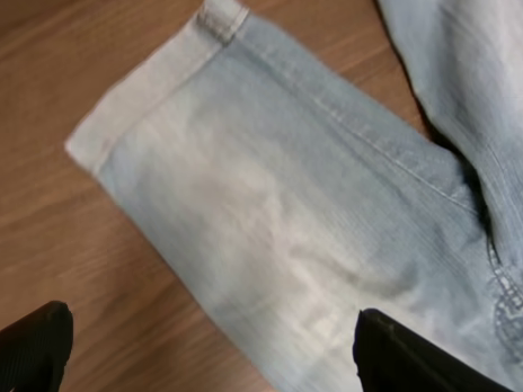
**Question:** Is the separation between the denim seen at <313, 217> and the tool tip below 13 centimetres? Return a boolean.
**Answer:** false

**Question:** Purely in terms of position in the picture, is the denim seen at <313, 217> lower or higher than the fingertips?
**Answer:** higher

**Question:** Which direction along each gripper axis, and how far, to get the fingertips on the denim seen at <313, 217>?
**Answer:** right by 8.3 centimetres, down by 8.4 centimetres and forward by 20.0 centimetres

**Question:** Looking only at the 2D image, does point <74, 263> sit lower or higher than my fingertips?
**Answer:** higher

